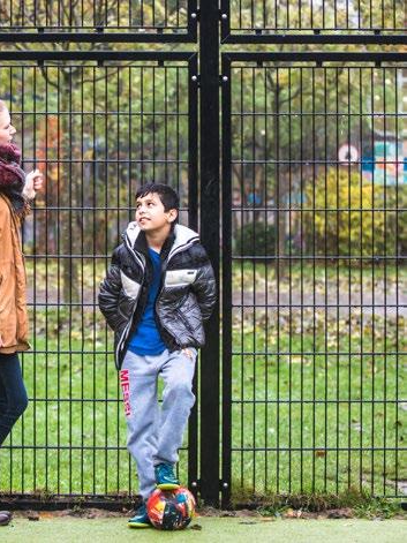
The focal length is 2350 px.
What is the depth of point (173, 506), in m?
10.203
